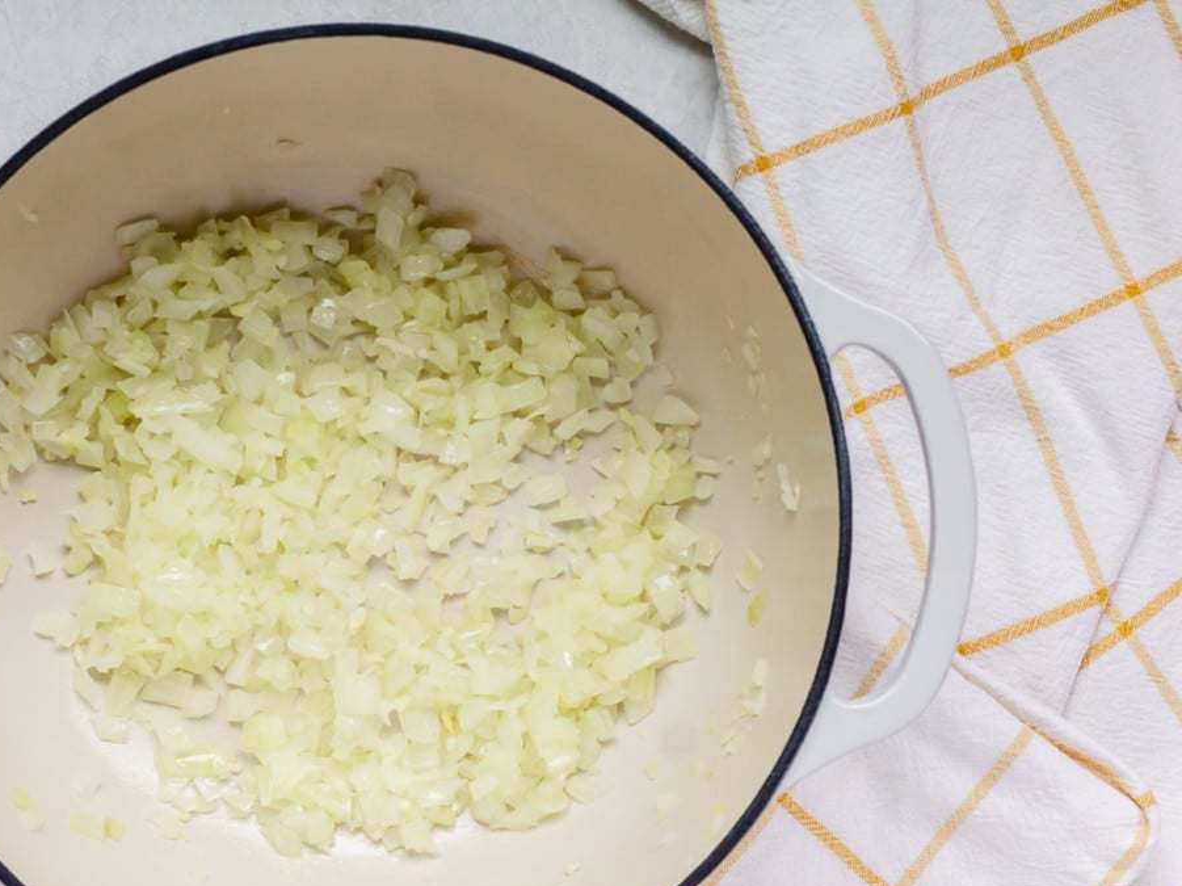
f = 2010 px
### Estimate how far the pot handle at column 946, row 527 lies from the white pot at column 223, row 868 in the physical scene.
Close to 23.0 cm.

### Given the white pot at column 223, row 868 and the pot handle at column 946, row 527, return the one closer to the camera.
I'd say the pot handle.

